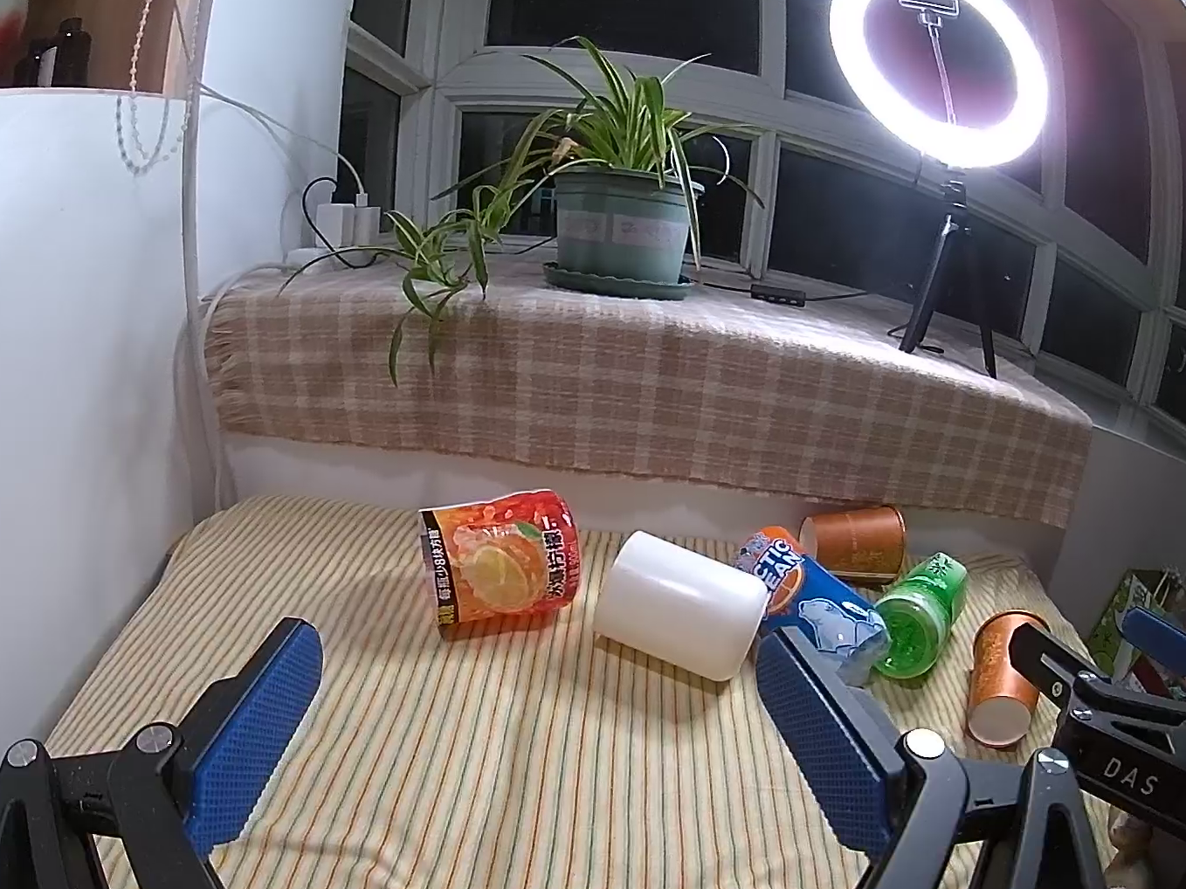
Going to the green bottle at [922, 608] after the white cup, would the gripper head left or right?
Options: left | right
right
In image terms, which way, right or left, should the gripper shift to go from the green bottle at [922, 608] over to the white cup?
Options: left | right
left
